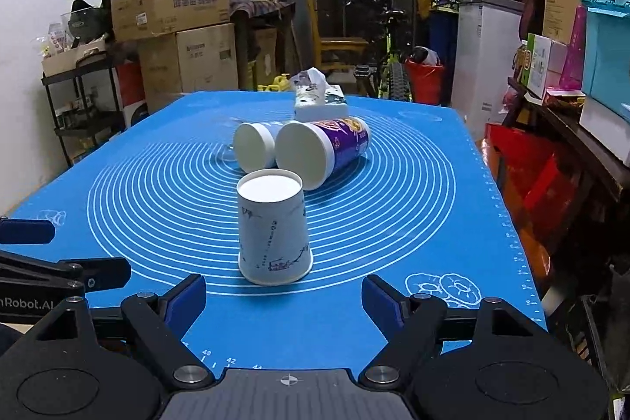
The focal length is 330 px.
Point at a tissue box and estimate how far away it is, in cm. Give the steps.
Location: (310, 107)
Edges: (294, 104), (346, 101)
Size in the image = √((346 - 294)² + (104 - 101)²) = 52 px
Real size ≈ 8.7 cm
Depth = focal length · real size / size in the image = 330 · 8.7 / 52 = 55.2 cm
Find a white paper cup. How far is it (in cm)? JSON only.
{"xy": [254, 140], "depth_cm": 40.0}
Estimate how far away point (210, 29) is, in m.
1.21
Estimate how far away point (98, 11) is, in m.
1.01
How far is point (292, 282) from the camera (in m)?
0.27
